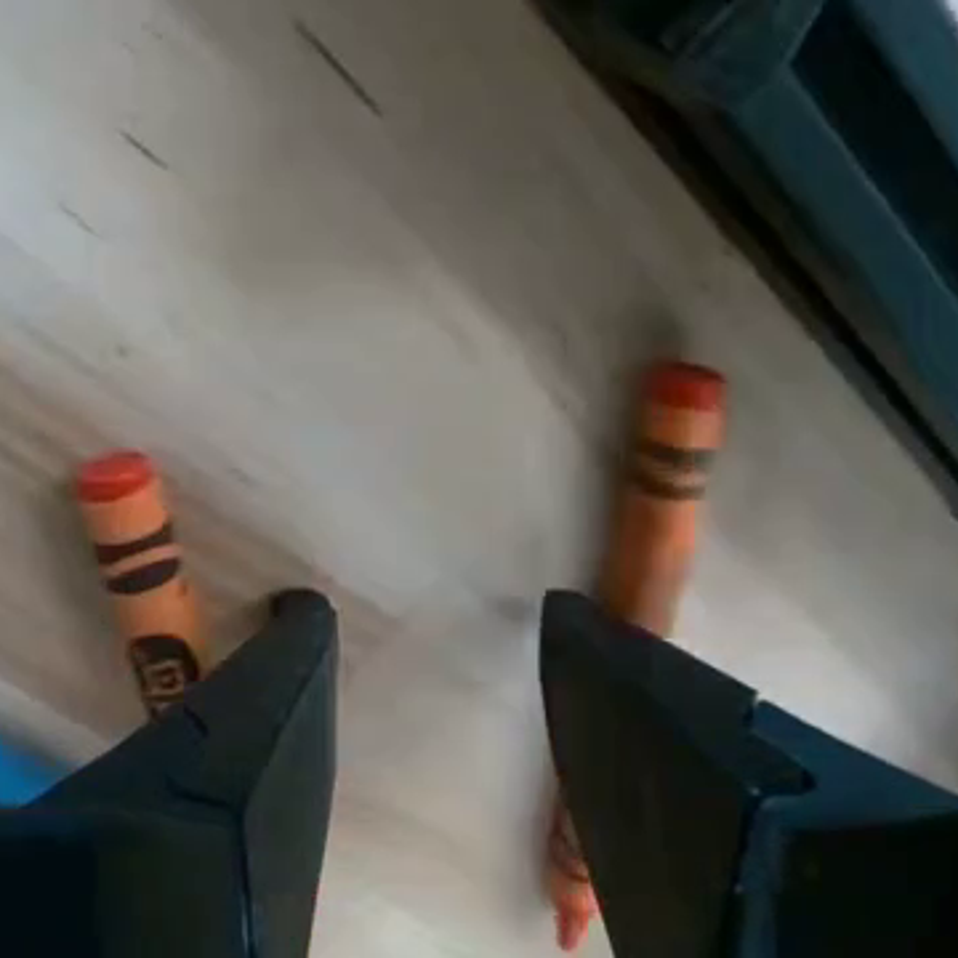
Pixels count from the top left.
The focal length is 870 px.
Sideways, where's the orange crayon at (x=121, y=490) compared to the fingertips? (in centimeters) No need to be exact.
left 4
